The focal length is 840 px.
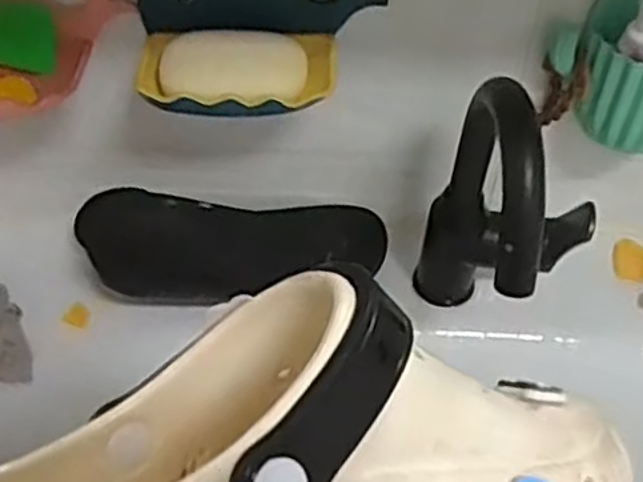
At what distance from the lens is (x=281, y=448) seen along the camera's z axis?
200mm

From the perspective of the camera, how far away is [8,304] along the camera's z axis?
62.5 cm

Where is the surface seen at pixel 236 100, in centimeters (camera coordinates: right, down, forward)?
(-5.3, -8.7, 51.7)

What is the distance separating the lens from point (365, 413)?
214 millimetres

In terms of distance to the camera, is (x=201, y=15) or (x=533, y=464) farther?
(x=201, y=15)

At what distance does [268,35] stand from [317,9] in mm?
36

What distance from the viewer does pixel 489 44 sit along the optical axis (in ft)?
2.099

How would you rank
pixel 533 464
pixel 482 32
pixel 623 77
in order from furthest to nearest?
1. pixel 482 32
2. pixel 623 77
3. pixel 533 464

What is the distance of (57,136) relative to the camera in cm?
64.4

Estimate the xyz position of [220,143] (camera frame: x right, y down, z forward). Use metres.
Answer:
(-0.082, -0.079, 0.673)

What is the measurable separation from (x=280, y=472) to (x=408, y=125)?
1.663 ft

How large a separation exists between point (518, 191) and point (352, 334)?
269mm

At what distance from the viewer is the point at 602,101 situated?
566mm

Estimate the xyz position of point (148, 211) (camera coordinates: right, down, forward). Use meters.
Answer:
(-0.137, -0.024, 0.659)

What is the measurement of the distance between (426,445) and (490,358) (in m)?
0.439

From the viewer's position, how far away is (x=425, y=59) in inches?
26.04

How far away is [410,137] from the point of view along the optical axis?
0.676 metres

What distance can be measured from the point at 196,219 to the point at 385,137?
0.167 m

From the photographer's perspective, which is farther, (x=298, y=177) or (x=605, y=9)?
(x=298, y=177)

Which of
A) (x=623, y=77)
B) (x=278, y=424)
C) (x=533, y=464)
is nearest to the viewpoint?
(x=278, y=424)

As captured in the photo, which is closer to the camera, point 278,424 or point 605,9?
point 278,424

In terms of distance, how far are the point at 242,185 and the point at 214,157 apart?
3.4 centimetres

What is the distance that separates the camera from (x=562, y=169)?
0.658 metres
